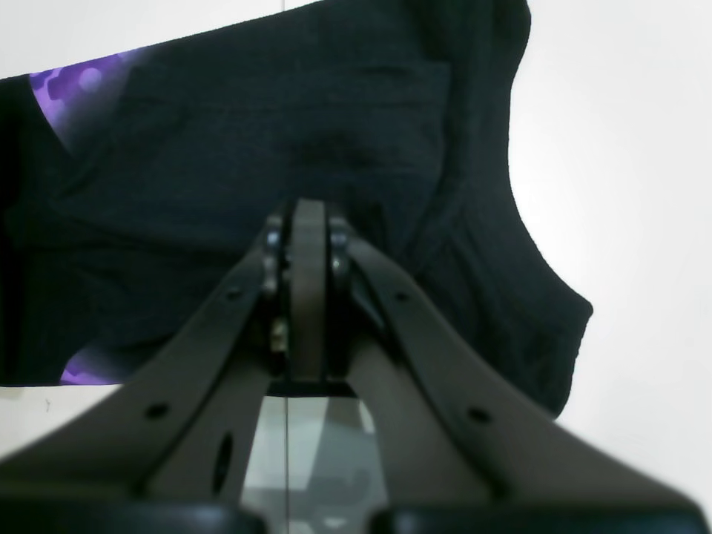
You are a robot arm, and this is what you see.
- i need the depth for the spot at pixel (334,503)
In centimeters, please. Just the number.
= 20.8
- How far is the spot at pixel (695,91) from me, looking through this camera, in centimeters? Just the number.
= 20.9
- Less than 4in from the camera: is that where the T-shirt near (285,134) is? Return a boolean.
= False
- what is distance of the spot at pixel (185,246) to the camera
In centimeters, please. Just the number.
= 20.5
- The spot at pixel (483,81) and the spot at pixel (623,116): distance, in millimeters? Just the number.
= 70
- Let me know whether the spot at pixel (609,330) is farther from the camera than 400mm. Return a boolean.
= False
